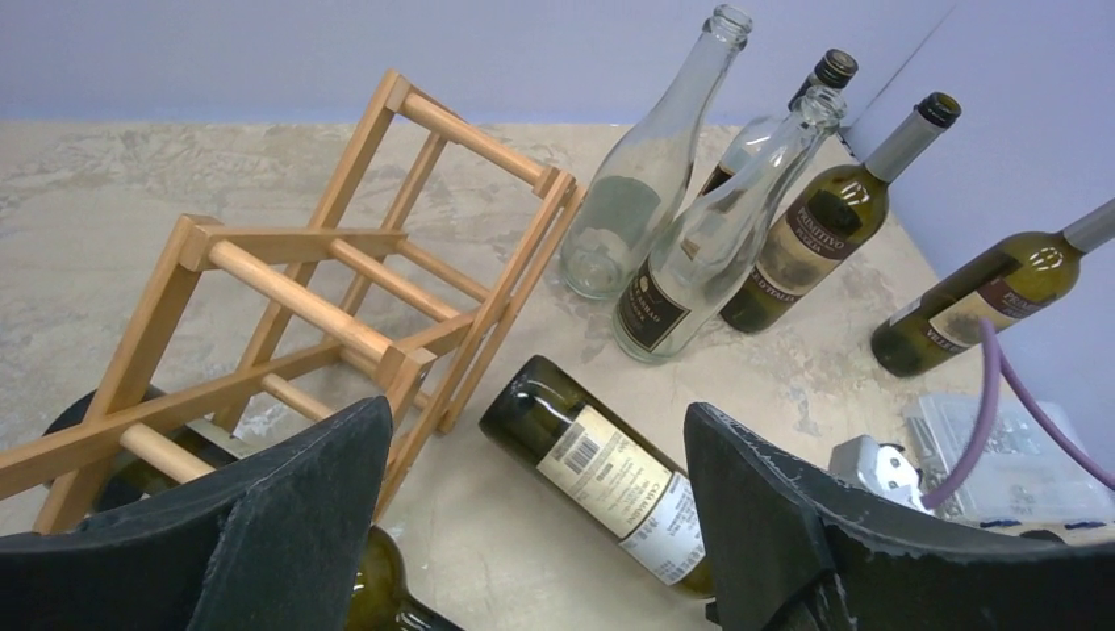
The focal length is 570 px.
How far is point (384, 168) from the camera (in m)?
0.618
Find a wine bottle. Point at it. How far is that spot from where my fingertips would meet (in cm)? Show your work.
Where the fingertips would meet: pixel (536, 412), depth: about 14.8 cm
Wine bottle: pixel (1015, 279), depth: about 53.2 cm
Ahead = object depth - fingertip depth = 53.2 - 14.8 = 38.4 cm
Right of the fingertips: about 43.5 cm
Down from the fingertips: about -6.1 cm
Distance = sqrt(ahead^2 + right^2 + down^2) = sqrt(38.4^2 + 43.5^2 + (-6.1)^2) = 58.3 cm
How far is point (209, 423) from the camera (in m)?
0.345
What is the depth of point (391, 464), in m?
0.361
